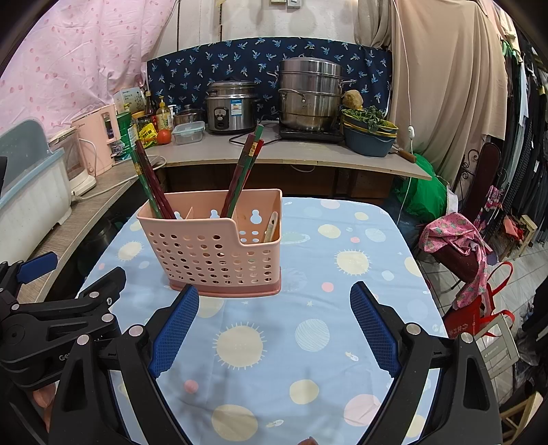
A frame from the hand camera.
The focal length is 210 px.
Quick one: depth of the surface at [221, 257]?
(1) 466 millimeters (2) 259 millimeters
(2) 259 millimeters
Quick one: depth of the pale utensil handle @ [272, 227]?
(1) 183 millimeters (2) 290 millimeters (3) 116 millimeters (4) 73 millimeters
(2) 290 millimeters
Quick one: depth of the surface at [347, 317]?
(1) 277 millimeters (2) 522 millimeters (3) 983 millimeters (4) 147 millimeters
(1) 277 millimeters
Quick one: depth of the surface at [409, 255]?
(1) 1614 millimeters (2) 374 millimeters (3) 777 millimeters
(2) 374 millimeters
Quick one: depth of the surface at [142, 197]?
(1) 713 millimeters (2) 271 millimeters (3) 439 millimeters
(1) 713 millimeters
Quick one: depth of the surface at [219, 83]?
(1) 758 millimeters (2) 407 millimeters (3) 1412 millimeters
(1) 758 millimeters
